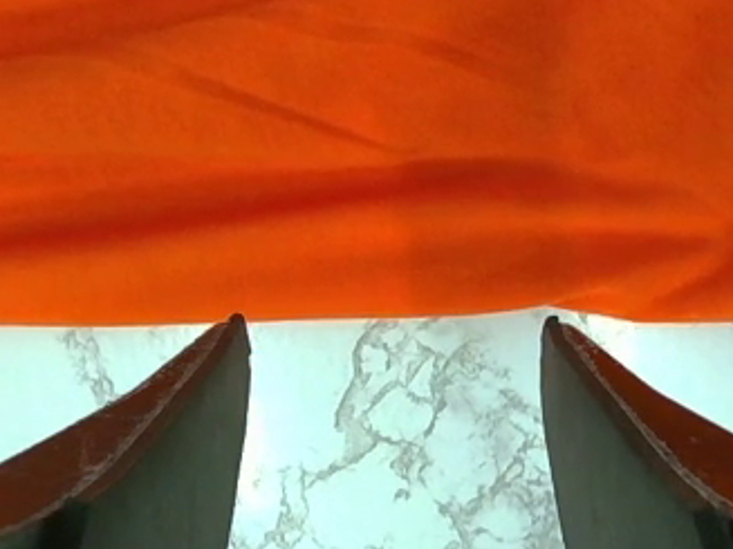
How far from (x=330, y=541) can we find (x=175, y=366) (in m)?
0.139

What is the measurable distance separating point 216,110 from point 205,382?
98 millimetres

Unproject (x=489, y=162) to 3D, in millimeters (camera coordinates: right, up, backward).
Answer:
(30, 27, -208)

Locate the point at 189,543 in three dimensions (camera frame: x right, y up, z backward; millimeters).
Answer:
(-22, -33, -111)

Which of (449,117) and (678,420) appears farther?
(449,117)

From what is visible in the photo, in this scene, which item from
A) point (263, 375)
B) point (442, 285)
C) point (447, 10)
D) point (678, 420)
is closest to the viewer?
point (678, 420)

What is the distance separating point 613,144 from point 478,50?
3.9cm

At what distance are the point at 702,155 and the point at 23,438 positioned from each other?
0.645 ft

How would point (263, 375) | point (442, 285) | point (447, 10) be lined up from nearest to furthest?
point (447, 10) → point (442, 285) → point (263, 375)

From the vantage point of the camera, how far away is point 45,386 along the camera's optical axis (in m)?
0.248

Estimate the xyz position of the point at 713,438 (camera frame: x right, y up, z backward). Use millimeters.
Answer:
(38, -18, -95)

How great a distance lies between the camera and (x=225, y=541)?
133mm

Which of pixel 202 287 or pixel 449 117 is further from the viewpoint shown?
pixel 202 287

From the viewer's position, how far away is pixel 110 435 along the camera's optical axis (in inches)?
3.89

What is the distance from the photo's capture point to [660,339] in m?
0.224

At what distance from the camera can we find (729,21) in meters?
0.189

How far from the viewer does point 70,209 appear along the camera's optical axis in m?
0.224

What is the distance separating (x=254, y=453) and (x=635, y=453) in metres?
0.169

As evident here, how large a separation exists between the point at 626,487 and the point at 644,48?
129 millimetres

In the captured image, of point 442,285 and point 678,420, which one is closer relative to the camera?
point 678,420

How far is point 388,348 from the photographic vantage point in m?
0.233

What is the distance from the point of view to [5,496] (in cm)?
8.2

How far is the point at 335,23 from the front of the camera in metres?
0.195
